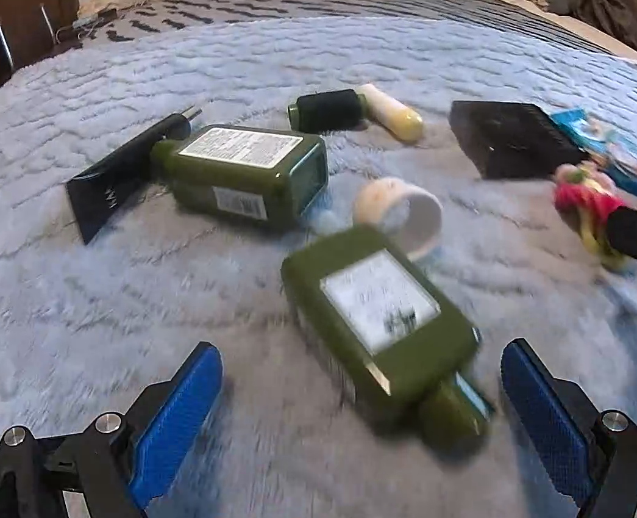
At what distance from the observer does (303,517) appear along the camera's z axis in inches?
3.47

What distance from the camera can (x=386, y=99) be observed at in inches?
9.37

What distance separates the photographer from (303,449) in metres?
0.102

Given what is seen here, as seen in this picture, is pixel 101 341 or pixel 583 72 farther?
pixel 583 72

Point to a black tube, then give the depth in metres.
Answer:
(120, 179), 0.181 metres

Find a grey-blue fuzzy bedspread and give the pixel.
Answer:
(28, 277)

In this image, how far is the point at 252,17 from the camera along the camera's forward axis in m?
0.660

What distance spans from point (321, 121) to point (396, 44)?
0.253 m

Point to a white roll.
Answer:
(406, 216)

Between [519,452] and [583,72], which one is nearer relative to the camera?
[519,452]

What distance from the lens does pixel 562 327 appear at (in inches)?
4.78

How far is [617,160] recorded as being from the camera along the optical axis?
17.6cm

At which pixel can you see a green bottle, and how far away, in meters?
[382, 320], 0.104 meters

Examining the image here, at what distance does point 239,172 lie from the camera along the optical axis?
0.158 m

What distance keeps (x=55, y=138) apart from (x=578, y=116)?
1.406 ft

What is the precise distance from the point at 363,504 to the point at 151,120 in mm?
287

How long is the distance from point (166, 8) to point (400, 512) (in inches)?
51.19

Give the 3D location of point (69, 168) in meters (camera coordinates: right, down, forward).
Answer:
(-0.178, -0.060, 0.216)

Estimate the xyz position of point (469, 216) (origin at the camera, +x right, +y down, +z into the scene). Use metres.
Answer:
(0.073, -0.020, 0.172)

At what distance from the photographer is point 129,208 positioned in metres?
0.184

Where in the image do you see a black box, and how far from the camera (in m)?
[516,140], 0.192 m

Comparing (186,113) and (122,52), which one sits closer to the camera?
(186,113)
